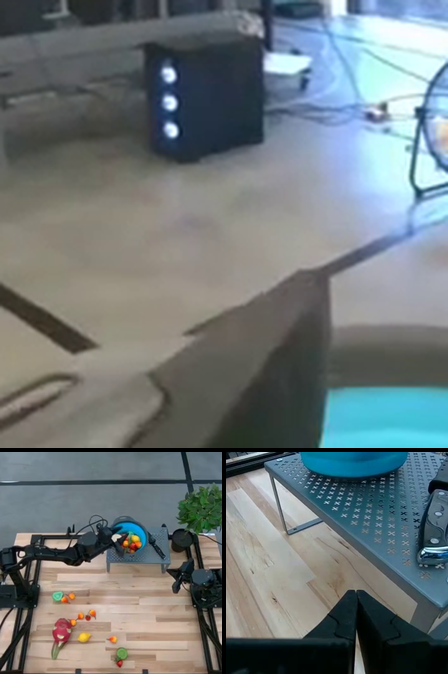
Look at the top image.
Query: Depth comparison between pixel (322,158) and pixel (284,241): which is farther?
Result: pixel (322,158)
Query: Depth comparison between pixel (77,315) and pixel (409,355): which is farther?
Result: pixel (77,315)
Query: Depth comparison between pixel (77,115) and pixel (307,18): which is farther?
Result: pixel (307,18)
Query: Estimate the distance from the camera to pixel (107,302). In m, please.
Result: 2.51 meters
Query: Distance from pixel (307,18) to pixel (409,355) in m?
Result: 5.31 meters
Query: Let me check the distance from pixel (322,158) to pixel (77,115). In m, please.
Result: 1.16 meters
